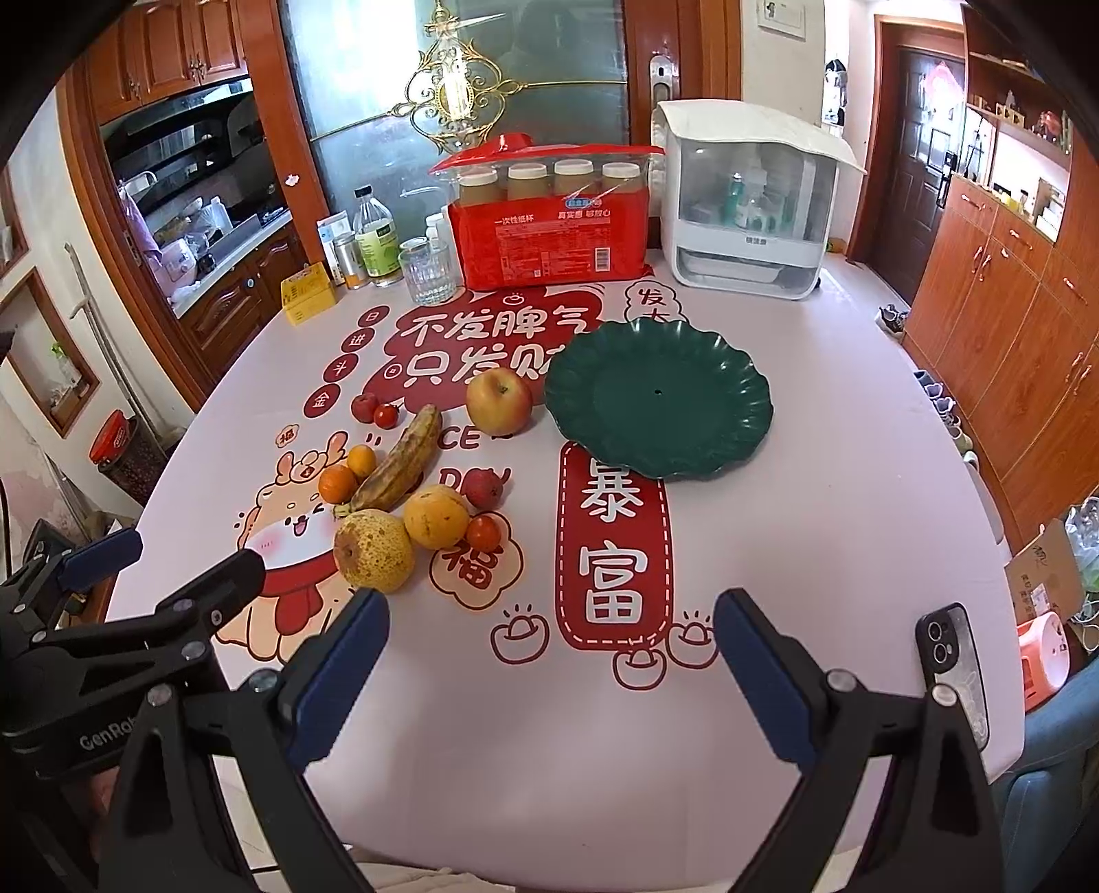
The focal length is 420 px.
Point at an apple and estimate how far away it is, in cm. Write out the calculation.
Location: (498, 398)
Endpoints: (488, 369), (510, 434)
Size in pixels = sqrt((510 - 488)^2 + (434 - 369)^2) = 69 px
True size ≈ 6.6 cm
Distance = focal length * true size / size in pixels = 420 * 6.6 / 69 = 40.2 cm
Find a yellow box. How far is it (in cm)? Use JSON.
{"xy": [307, 292], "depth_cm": 63.0}
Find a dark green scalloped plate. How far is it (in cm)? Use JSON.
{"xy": [654, 398], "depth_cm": 42.8}
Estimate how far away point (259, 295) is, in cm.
134.6
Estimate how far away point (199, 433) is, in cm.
50.0
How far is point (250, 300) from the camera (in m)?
1.299
